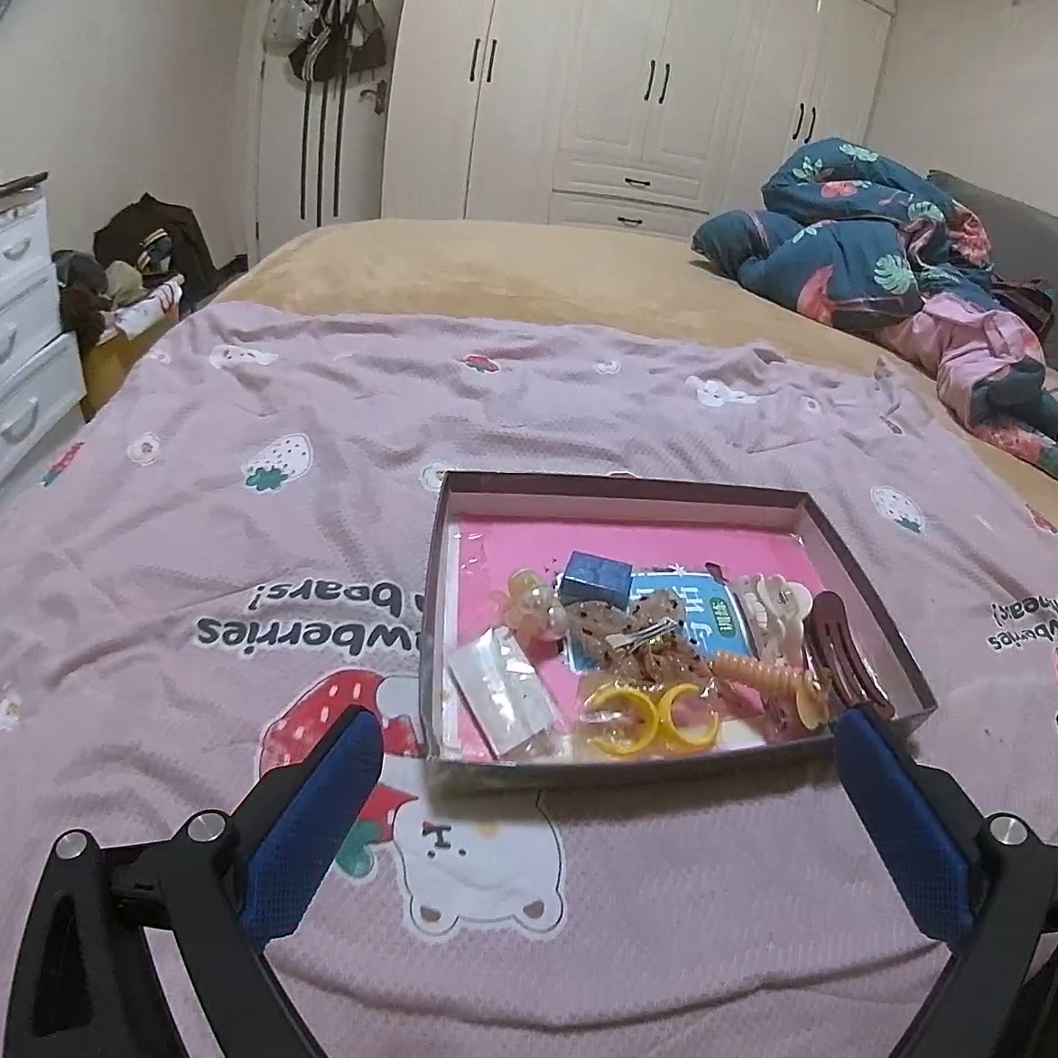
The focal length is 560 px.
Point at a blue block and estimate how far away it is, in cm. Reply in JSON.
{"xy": [593, 577], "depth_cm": 34.8}
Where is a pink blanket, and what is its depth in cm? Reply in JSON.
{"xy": [703, 964], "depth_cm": 20.4}
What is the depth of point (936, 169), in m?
1.73
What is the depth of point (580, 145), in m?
2.04
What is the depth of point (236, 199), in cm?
212.9
